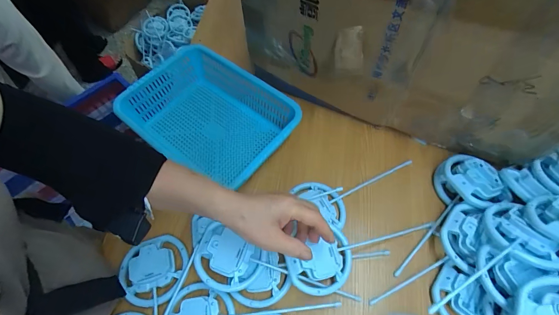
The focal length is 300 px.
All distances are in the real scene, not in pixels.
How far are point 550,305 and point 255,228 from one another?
34.8 cm

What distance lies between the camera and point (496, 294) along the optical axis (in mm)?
383

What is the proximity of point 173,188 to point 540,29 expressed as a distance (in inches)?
17.07

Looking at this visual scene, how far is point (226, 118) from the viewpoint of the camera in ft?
2.049

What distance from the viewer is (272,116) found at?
1.982 ft

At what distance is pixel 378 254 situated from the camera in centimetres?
47.6

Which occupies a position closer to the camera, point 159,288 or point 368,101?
point 159,288

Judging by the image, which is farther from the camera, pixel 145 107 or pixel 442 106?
pixel 145 107

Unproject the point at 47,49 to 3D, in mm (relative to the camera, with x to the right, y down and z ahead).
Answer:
(-923, -431, 1208)

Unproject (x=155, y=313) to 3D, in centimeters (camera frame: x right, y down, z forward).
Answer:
(-17.9, 22.5, 43.7)

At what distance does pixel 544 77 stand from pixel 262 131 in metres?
0.427

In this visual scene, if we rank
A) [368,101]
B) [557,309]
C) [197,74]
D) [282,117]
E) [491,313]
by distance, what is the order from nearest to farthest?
[557,309] < [491,313] < [368,101] < [282,117] < [197,74]

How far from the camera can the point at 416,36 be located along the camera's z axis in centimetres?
40.2

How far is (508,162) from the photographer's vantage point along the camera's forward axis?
0.508 metres

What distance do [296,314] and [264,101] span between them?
37.3 centimetres

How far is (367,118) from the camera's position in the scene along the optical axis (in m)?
0.591

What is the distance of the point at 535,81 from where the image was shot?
0.365 metres

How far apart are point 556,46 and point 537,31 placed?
0.027 meters

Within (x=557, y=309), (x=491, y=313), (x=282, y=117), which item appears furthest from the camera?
(x=282, y=117)

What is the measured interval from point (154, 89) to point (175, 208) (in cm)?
34.7

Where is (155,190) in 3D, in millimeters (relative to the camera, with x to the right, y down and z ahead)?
(-138, 37, 336)

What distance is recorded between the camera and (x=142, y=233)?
33.7cm

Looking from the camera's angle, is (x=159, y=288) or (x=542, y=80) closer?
(x=542, y=80)
